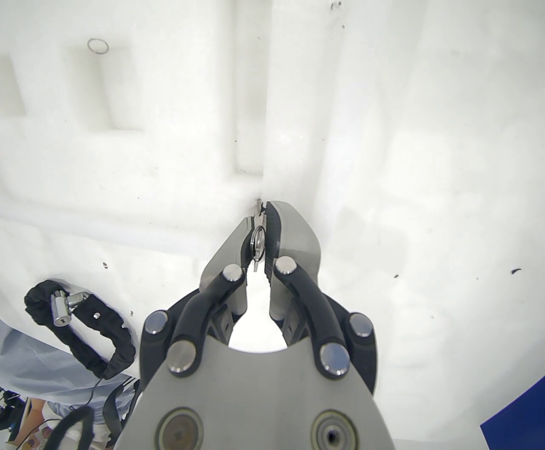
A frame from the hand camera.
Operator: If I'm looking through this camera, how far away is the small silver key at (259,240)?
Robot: 11.0 cm
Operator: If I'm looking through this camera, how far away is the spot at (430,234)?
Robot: 14.7 cm
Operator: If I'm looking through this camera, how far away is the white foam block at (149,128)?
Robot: 12.3 cm
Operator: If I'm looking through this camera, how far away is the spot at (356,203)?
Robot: 14.8 cm
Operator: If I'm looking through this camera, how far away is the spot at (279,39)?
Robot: 9.4 cm
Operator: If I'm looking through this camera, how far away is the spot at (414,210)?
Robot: 14.1 cm
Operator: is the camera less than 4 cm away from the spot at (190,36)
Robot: No
